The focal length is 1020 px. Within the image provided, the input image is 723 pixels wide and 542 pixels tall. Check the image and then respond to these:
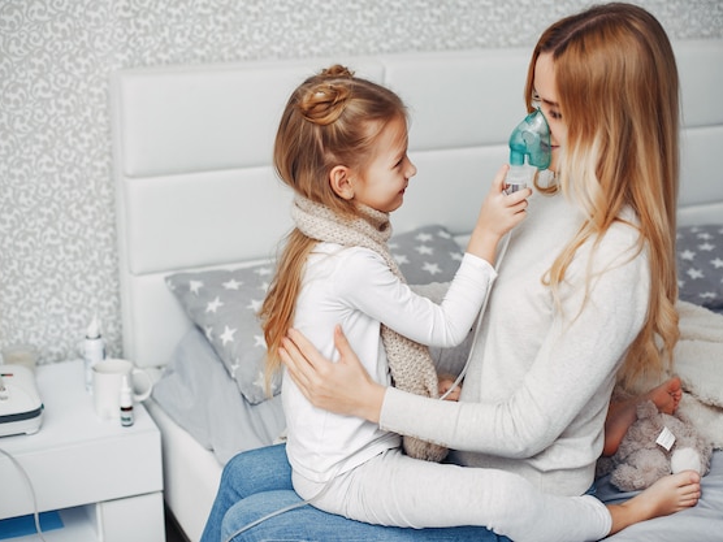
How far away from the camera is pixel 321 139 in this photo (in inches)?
64.3

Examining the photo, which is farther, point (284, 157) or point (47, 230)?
point (47, 230)

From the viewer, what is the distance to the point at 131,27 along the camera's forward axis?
247 cm

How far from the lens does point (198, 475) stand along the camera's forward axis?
7.19 ft

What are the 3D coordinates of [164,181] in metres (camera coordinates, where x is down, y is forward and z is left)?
(-0.21, 2.46, 0.47)

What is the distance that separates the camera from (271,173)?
256cm

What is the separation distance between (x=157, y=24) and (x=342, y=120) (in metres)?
1.05

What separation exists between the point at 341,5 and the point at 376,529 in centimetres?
154

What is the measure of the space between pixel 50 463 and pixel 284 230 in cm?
81

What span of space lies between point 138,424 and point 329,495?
2.69ft

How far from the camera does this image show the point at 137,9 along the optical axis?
2459mm

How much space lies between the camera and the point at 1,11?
2359mm

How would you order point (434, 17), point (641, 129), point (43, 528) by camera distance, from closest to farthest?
point (641, 129) → point (43, 528) → point (434, 17)

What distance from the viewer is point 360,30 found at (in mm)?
2705

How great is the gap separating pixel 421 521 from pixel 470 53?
5.14ft

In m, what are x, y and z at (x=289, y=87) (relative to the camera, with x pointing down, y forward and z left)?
(-0.45, 2.53, 0.18)

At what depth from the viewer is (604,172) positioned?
5.10 ft

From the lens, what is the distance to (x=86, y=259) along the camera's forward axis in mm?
2573

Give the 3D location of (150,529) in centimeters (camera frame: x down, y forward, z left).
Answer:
(59, 233, 48)

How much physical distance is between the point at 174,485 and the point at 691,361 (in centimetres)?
117

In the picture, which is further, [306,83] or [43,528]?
[43,528]

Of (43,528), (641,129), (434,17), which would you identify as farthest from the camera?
(434,17)
